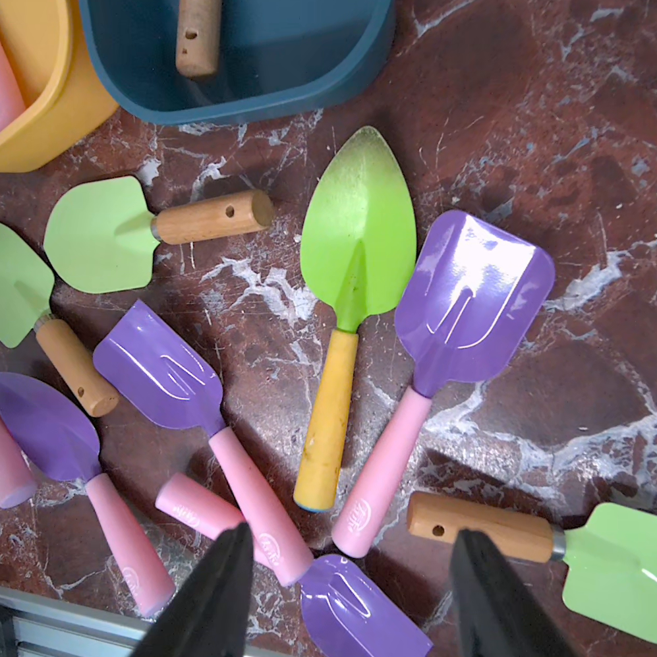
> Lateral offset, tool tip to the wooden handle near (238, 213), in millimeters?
66 mm to the left
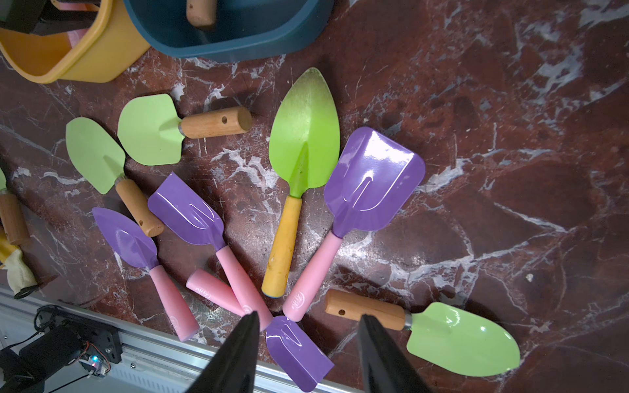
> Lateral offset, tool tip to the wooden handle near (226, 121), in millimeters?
79 mm to the left
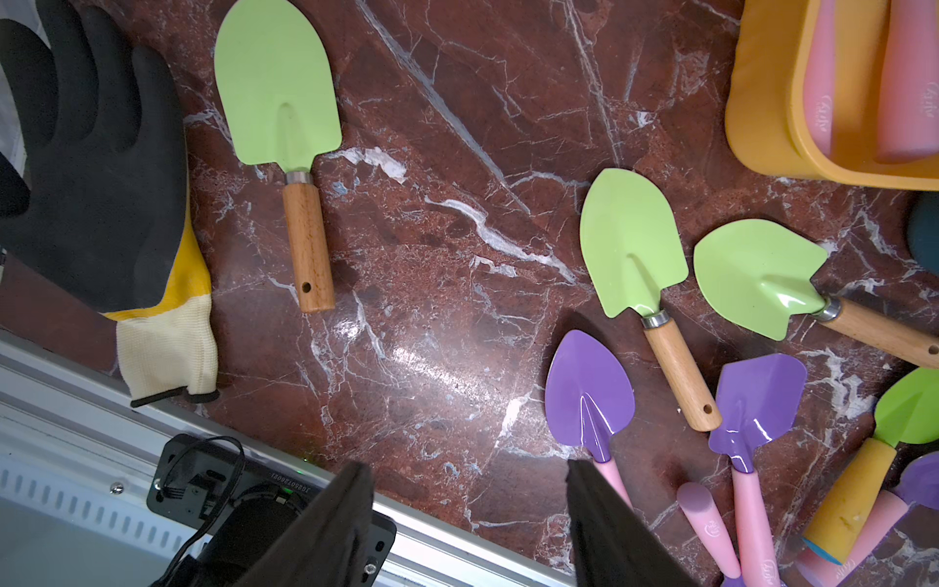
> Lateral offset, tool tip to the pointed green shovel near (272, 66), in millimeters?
128 mm to the left
